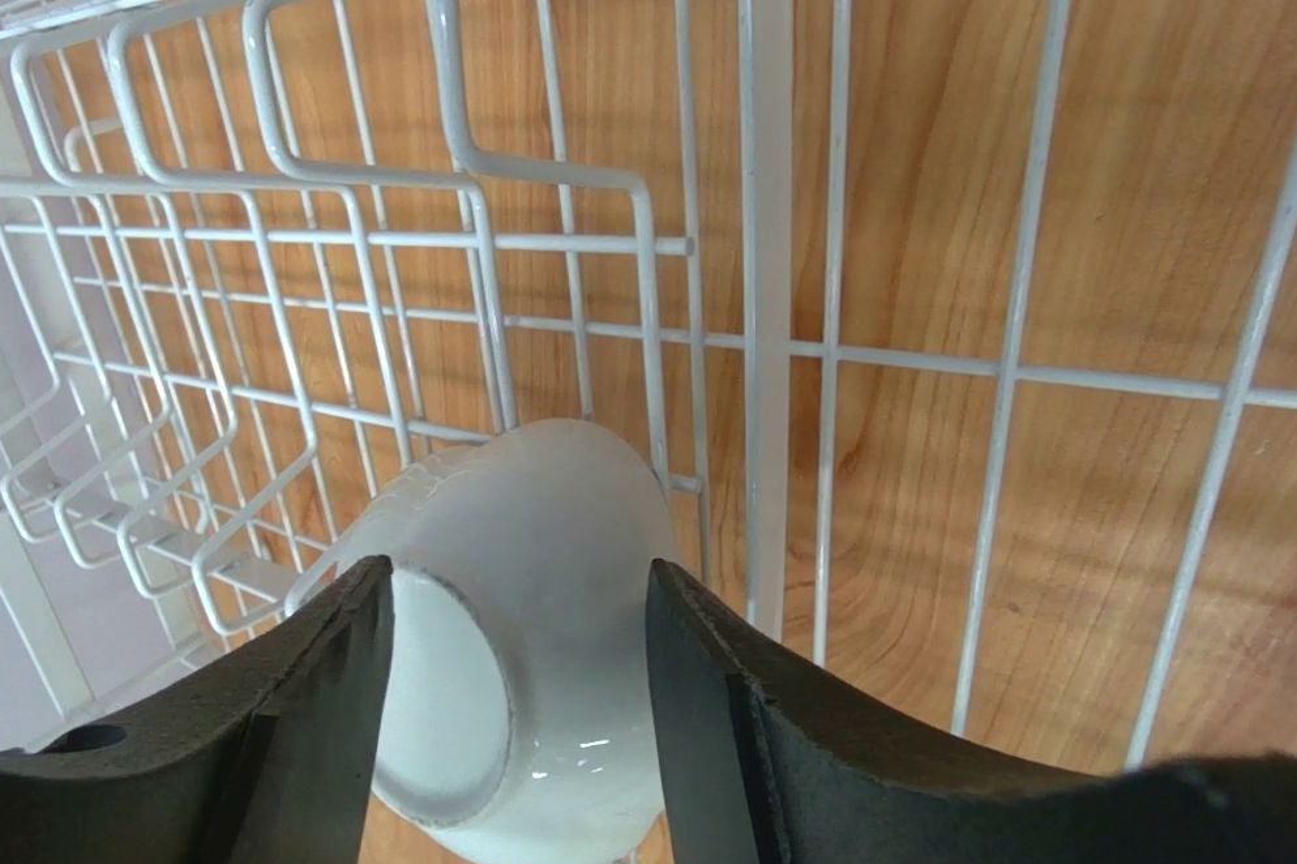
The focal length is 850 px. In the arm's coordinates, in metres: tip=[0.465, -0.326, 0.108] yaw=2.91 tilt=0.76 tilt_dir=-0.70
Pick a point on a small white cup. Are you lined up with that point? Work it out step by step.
Small white cup: at (519, 526)
Spot straight below the gripper: (519, 585)
Error right in the picture ≈ -0.003 m
Error up in the picture ≈ 0.011 m
Picture right, in the arm's axes = (cos(yaw), sin(yaw)) = (cos(2.91), sin(2.91)) = (-0.973, 0.230)
Picture up, in the arm's axes = (-sin(yaw), cos(yaw)) = (-0.230, -0.973)
Move = error right · picture right + error up · picture up = -0.003 · (-0.973, 0.230) + 0.011 · (-0.230, -0.973) = (0.000, -0.011) m
Target = tip + move = (0.465, -0.326) + (0.000, -0.011) = (0.465, -0.337) m
Length of the move = √(0.000² + (-0.011)²) = 0.011 m
Lined up (within 0.02 m)? 0.011 < 0.02, so yes
